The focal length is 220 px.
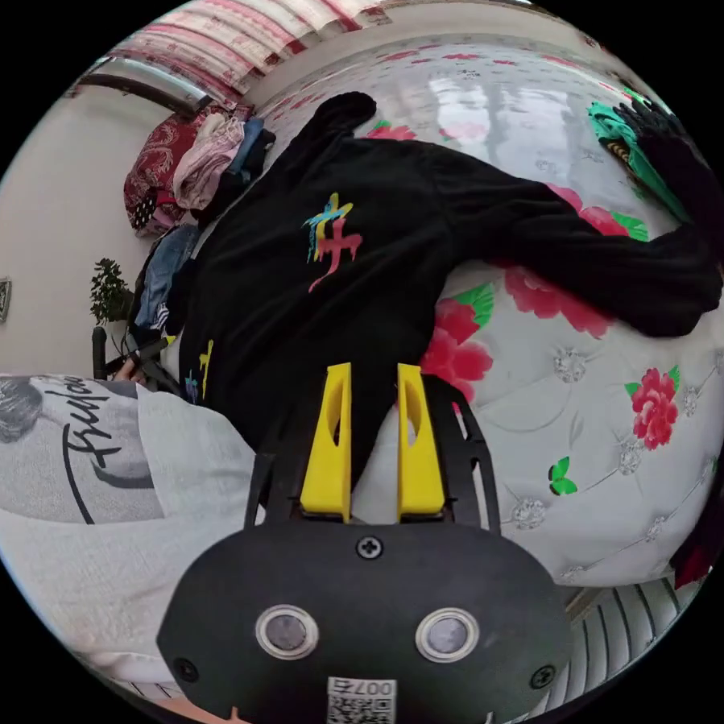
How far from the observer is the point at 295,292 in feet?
0.973

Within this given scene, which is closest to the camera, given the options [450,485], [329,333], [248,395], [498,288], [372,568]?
[372,568]

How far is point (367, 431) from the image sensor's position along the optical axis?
227 mm

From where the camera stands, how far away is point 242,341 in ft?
1.109

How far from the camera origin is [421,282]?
0.213 meters

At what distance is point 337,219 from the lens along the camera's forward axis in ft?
0.898

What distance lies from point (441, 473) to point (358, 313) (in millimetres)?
209

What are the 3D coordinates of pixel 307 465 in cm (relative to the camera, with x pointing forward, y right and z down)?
(6.9, -1.8, 3.4)

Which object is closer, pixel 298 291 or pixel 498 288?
pixel 498 288

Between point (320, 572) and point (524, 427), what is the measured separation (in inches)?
7.88

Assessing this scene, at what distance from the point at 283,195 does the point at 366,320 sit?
367 millimetres

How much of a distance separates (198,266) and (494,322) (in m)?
0.725

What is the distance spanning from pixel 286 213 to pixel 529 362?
17.15 inches

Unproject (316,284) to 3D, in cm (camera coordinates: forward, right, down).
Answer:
(27.3, -5.8, -9.8)

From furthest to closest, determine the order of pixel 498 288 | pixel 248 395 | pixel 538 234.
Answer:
1. pixel 248 395
2. pixel 498 288
3. pixel 538 234

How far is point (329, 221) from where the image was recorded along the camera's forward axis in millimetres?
278

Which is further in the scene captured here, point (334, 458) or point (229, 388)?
point (229, 388)

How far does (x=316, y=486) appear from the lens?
6.2cm

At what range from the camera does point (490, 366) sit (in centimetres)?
18.9

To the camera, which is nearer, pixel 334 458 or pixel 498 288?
pixel 334 458

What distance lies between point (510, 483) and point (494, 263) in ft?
0.699

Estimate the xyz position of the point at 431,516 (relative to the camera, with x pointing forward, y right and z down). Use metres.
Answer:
(0.055, 0.021, 0.045)

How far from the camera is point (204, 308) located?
42.0 centimetres
